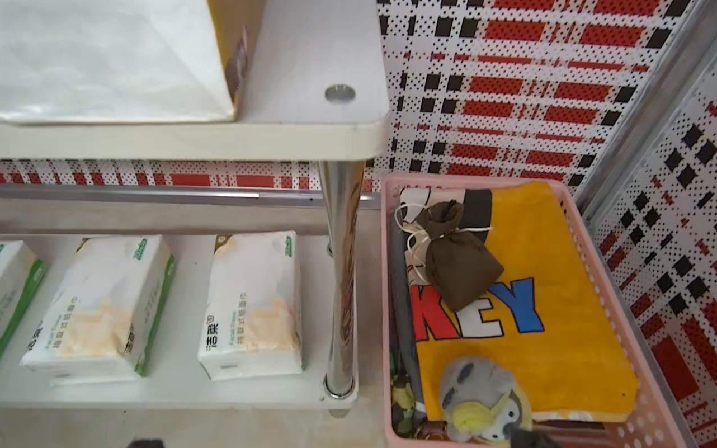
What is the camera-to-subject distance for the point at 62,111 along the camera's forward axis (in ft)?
0.425

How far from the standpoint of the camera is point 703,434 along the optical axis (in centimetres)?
45.0

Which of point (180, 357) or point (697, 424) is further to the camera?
point (697, 424)

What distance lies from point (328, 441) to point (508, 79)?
484 millimetres

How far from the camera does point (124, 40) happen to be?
116mm

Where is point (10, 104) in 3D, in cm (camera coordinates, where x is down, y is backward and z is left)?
(-3.9, -12.6, 12.1)

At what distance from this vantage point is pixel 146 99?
13.0 centimetres

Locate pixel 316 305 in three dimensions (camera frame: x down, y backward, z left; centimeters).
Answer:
(8.7, -41.9, 4.8)

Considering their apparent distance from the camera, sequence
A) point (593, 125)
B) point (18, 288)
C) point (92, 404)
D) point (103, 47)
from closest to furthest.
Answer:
point (103, 47) → point (92, 404) → point (18, 288) → point (593, 125)

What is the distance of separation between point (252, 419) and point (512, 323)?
0.297m

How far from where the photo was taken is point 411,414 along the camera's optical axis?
364 millimetres

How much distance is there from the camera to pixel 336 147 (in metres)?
0.147

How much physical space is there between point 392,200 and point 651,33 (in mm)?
356

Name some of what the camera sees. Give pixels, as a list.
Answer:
- pink crate (388, 329)

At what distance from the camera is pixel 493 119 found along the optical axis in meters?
0.580

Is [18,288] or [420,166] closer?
[18,288]

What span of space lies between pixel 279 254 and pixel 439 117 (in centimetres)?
32.7

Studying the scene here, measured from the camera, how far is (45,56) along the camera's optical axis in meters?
0.117
